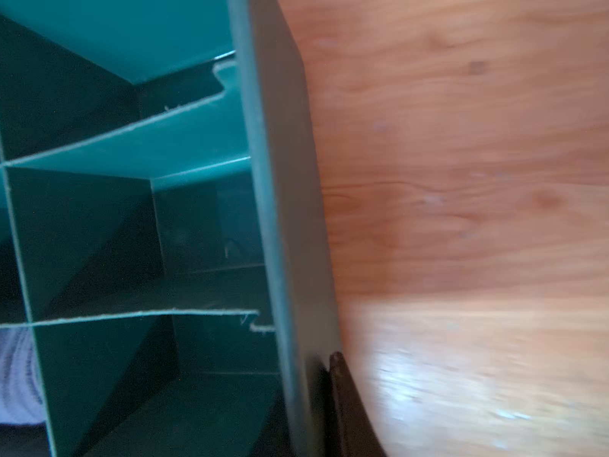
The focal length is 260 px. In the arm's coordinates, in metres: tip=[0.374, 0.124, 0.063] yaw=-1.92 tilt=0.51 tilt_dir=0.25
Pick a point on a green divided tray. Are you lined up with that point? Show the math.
Green divided tray: pixel (143, 238)
Spot straight below the gripper: (338, 316)
Error right in the picture ≈ -0.115 m
Error up in the picture ≈ 0.037 m
Picture right, in the arm's axes = (cos(yaw), sin(yaw)) = (cos(-1.92), sin(-1.92)) = (-0.342, -0.940)
Picture up, in the arm's axes = (-sin(yaw), cos(yaw)) = (0.940, -0.342)
Move = error right × picture right + error up × picture up = -0.115 × (-0.342, -0.940) + 0.037 × (0.940, -0.342) = (0.074, 0.095) m
Goal = tip + move = (0.374, 0.124) + (0.074, 0.095) = (0.448, 0.219) m
Length of the move = √(0.074² + 0.095²) = 0.120 m
Lined up (within 0.02 m)? 0.120 ≥ 0.02, so no
